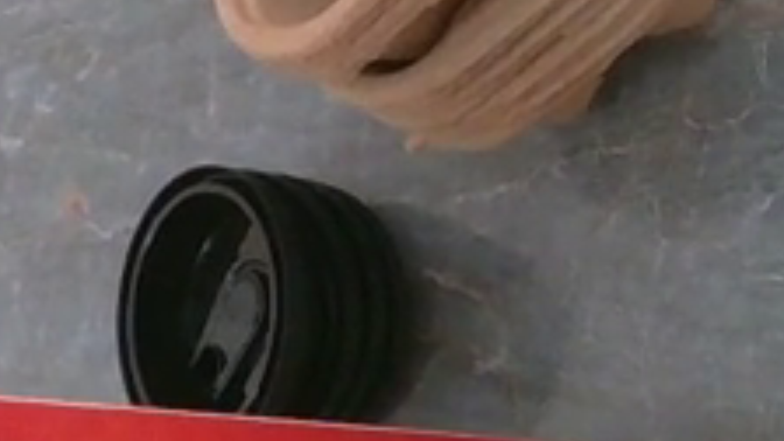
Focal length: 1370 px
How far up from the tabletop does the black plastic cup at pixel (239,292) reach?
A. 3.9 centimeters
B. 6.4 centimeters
B.
